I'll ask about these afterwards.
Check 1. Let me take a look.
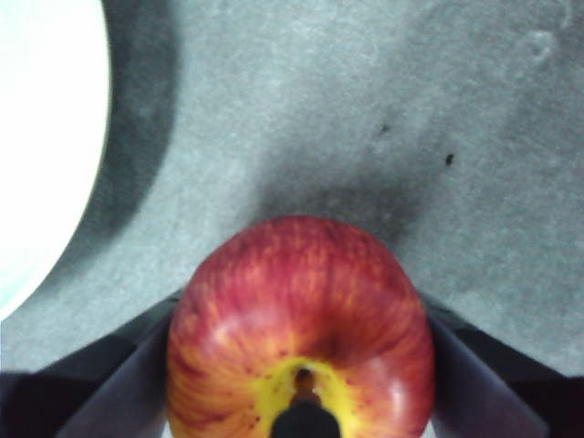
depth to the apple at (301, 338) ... 8.4 cm
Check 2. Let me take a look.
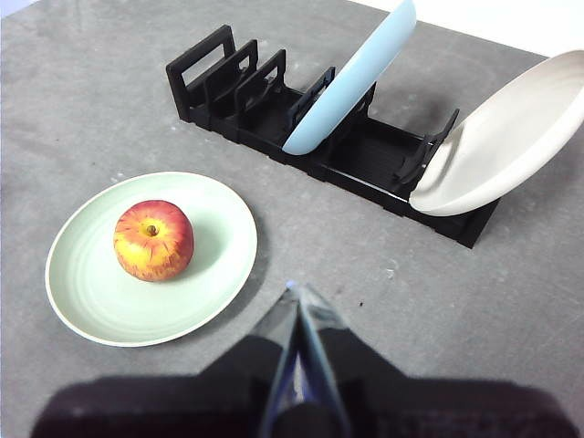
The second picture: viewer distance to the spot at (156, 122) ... 54.7 cm
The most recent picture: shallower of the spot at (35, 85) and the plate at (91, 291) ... The plate at (91, 291)
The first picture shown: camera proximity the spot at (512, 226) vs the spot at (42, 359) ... The spot at (512, 226)
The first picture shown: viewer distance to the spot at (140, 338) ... 9.6 cm
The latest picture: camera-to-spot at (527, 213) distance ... 45.7 cm
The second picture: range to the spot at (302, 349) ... 11.0 cm
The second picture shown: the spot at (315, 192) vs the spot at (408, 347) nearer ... The spot at (408, 347)
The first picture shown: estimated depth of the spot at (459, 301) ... 14.8 cm
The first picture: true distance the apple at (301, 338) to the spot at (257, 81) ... 9.6 cm
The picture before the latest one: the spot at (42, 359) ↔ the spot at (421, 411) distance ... 15.0 cm
